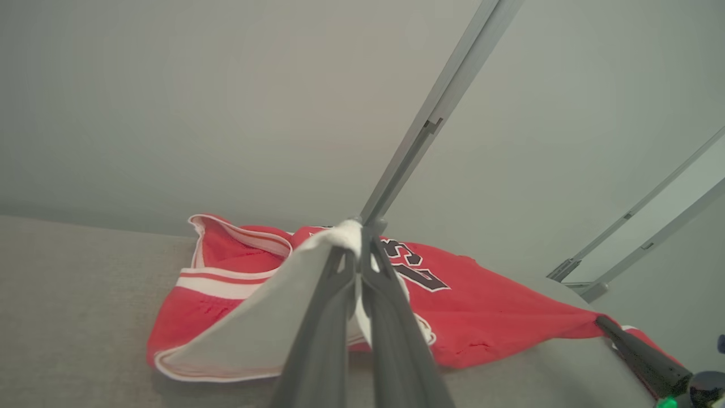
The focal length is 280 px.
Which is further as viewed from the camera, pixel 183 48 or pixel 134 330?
pixel 183 48

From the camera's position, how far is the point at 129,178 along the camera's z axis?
425 mm

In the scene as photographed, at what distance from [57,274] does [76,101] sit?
30.1cm

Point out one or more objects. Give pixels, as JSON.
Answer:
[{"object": "garment", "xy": [498, 312]}]

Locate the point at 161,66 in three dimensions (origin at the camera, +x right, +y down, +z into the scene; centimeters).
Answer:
(-25.9, -19.3, 34.5)

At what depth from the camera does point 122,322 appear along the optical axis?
17.8 centimetres

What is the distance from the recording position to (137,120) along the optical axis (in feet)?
1.257

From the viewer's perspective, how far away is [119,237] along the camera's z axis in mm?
228

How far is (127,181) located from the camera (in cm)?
42.5

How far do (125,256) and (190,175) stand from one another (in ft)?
0.890

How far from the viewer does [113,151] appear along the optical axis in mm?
397

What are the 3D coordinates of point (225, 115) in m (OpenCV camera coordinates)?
(-0.201, -0.148, 0.404)

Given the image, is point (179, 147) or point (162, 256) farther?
point (179, 147)

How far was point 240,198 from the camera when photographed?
1.630 feet

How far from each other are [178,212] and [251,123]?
211 mm

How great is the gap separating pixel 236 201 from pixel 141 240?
0.270 meters

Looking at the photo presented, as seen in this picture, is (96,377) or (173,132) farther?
(173,132)

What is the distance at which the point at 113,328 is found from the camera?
173 millimetres
